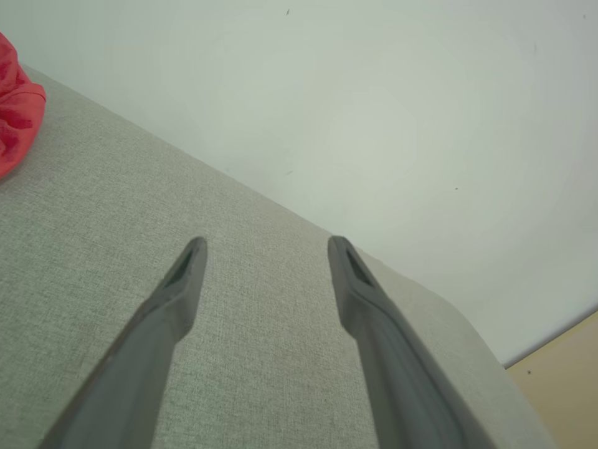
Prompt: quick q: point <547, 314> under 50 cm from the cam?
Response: no

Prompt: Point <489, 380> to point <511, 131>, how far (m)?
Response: Straight line: 0.528 m.

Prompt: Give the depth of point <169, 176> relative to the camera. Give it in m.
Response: About 0.307 m.

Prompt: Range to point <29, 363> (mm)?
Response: Around 127 mm.

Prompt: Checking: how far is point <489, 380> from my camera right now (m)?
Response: Somewhere near 0.486 m.

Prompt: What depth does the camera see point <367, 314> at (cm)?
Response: 7.8 cm or so.

